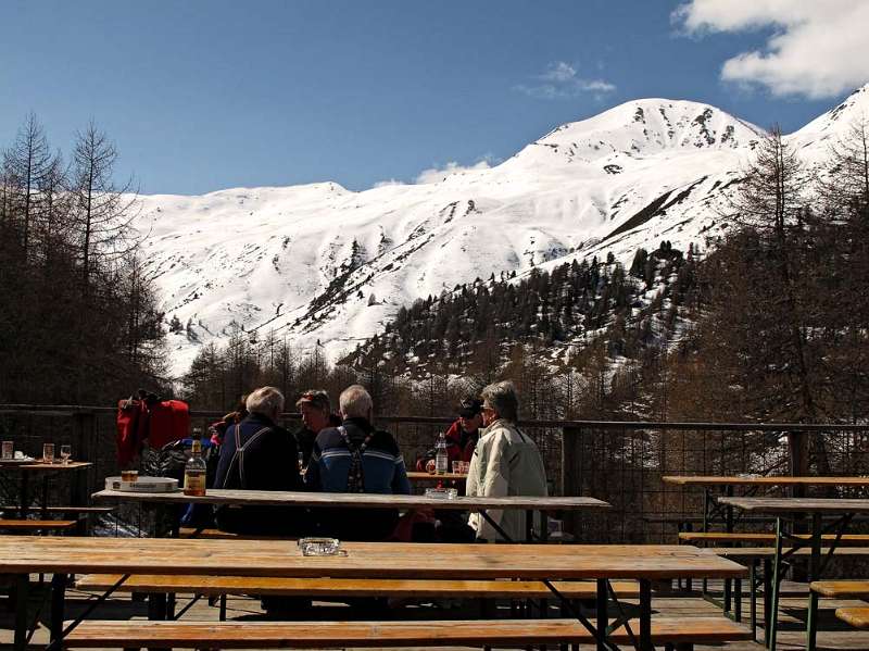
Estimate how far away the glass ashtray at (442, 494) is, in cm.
587.3
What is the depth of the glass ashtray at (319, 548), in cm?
366.4
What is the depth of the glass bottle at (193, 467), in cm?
509.4
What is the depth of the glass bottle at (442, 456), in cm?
797.7
